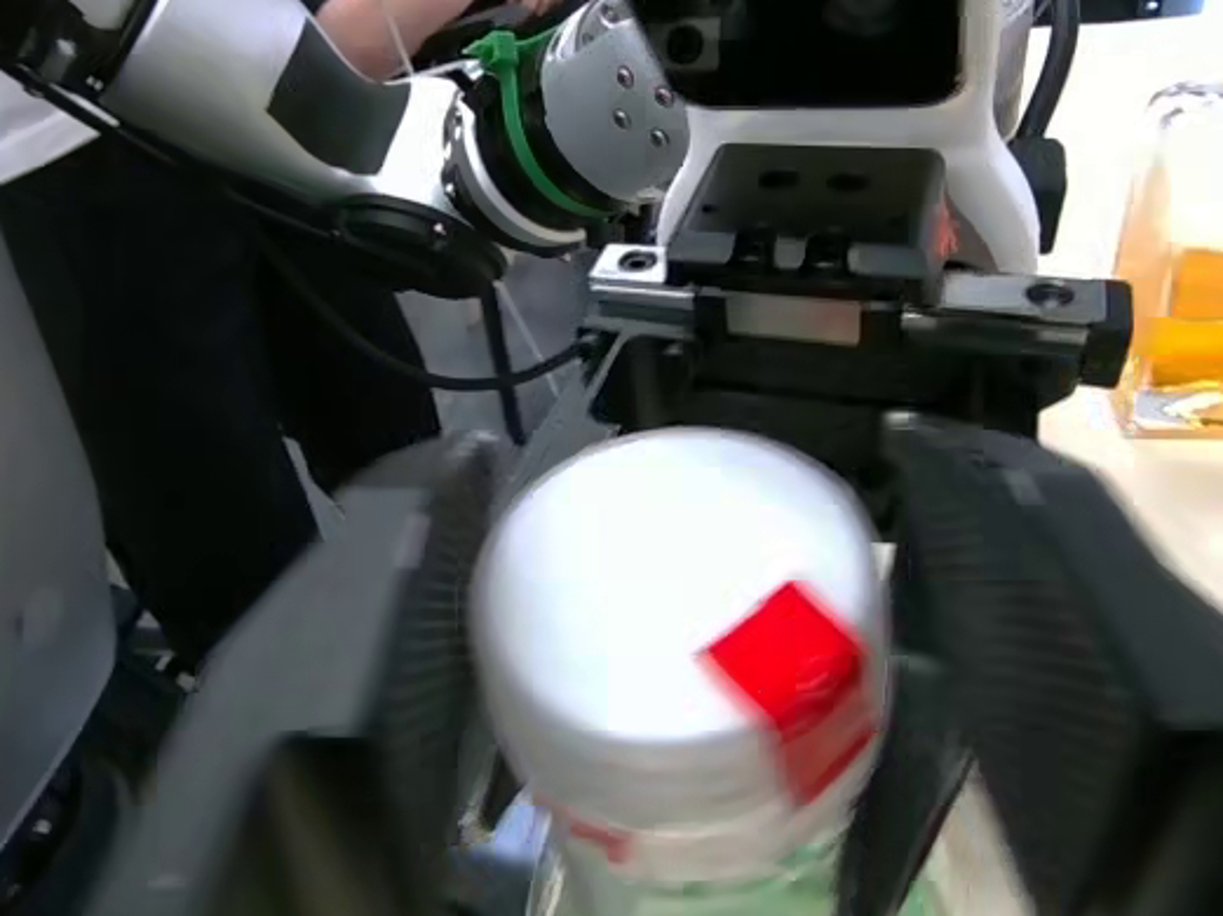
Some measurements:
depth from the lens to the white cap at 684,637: 0.078 metres.
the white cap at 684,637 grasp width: 0.036 metres.
